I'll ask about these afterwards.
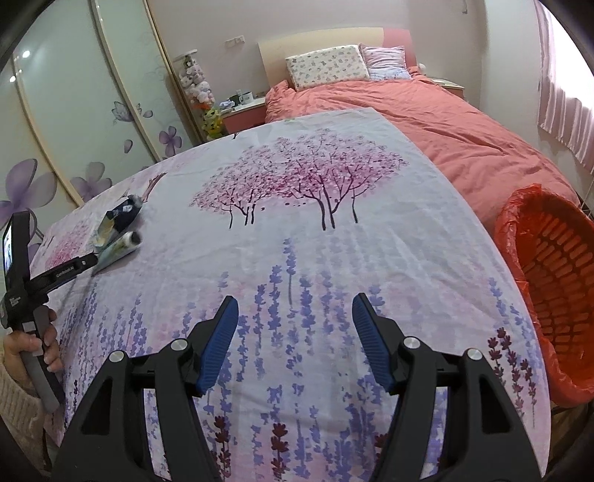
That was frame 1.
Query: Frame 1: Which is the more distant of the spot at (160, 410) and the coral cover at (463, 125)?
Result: coral cover at (463, 125)
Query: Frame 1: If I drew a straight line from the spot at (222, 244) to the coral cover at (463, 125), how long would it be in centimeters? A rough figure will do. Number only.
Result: 122
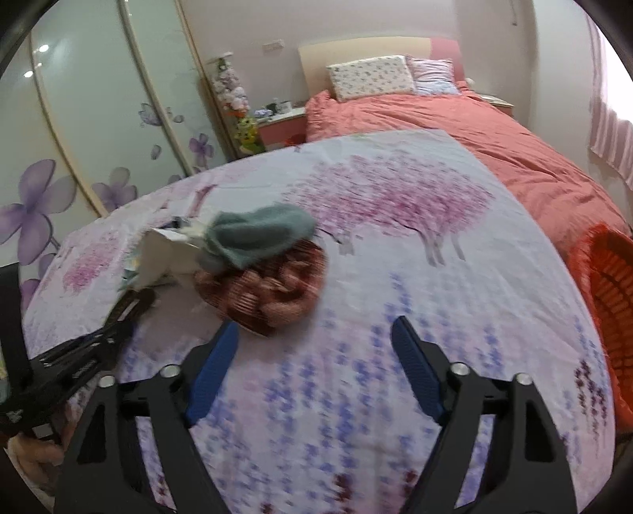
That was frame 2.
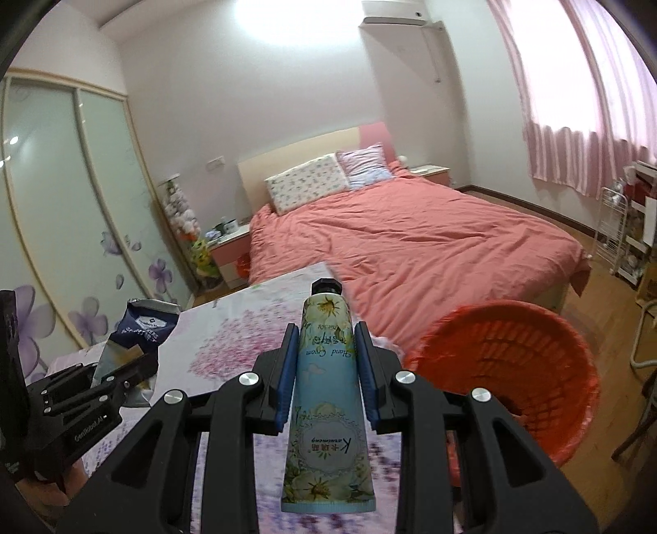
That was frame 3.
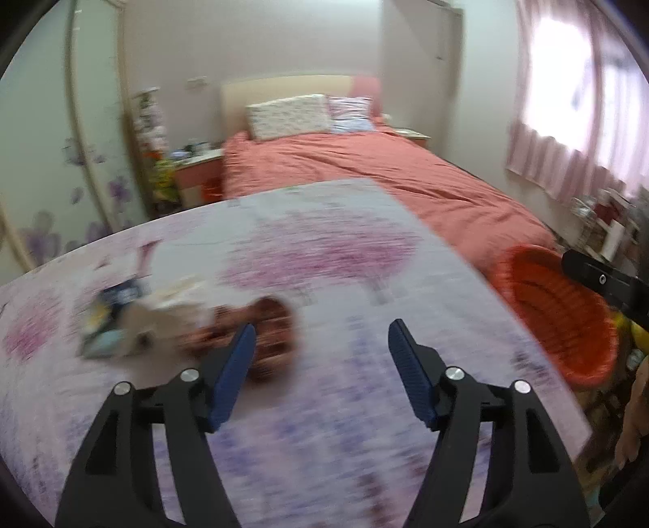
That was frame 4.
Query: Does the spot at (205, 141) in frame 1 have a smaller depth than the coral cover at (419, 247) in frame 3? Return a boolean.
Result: False
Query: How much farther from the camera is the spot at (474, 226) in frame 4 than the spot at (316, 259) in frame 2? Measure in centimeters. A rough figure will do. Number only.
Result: 64
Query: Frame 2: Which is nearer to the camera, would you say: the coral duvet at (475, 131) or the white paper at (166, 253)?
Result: white paper
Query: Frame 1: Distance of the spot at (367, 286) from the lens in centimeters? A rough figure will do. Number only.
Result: 15
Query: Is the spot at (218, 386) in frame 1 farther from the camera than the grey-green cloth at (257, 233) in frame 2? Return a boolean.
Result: False
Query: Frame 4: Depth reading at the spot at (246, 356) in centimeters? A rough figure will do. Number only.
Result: 10
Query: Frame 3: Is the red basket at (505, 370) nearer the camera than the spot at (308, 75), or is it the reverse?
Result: red basket at (505, 370)
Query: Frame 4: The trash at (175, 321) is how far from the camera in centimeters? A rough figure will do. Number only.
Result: 17
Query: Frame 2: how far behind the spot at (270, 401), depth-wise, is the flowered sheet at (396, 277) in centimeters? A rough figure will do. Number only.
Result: 4
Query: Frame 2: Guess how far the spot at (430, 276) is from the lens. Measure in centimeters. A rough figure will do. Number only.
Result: 17
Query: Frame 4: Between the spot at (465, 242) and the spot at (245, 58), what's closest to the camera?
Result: spot at (465, 242)
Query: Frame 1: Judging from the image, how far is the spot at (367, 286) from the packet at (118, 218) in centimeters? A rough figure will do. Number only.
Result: 32
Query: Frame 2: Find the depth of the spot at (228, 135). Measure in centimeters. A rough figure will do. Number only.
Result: 199
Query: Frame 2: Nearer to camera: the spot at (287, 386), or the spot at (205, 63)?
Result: spot at (287, 386)
